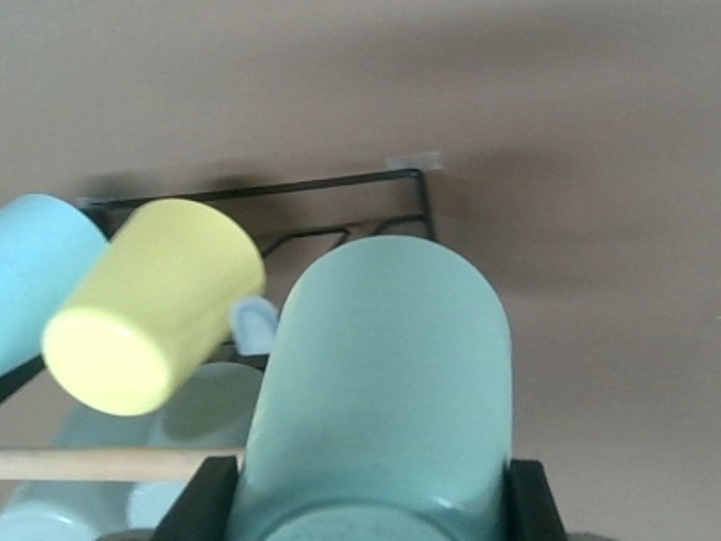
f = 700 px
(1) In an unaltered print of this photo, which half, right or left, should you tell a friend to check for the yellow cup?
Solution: Left.
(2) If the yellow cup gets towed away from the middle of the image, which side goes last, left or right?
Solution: Right.
